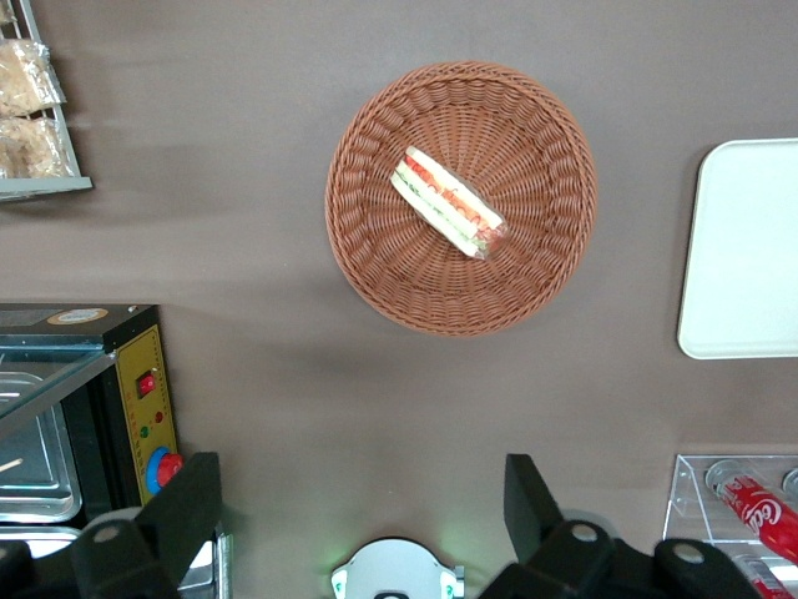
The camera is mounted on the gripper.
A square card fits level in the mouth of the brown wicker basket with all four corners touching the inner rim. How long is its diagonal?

27.6 centimeters

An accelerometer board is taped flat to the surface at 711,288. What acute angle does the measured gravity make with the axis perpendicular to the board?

1 deg

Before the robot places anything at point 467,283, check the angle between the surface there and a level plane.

5 deg

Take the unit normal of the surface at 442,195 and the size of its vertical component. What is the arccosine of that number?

42 deg

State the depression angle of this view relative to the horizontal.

74 deg

